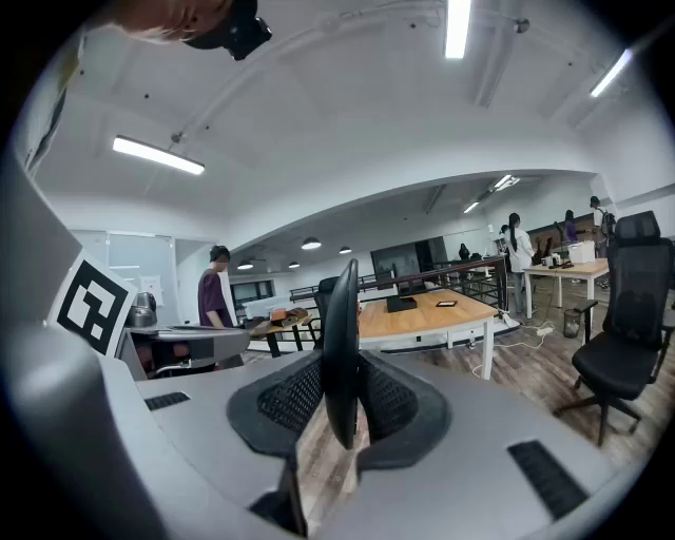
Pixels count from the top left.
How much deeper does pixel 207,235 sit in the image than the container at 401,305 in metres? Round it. 1.4m.
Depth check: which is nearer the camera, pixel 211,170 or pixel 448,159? Pixel 448,159.
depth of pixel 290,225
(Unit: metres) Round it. 2.6m.
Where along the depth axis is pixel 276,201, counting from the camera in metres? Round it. 2.6m.
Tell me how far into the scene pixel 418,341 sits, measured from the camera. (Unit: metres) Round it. 2.0m.
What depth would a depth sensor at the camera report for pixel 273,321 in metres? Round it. 1.8m.
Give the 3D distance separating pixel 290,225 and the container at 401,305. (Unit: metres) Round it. 2.2m.
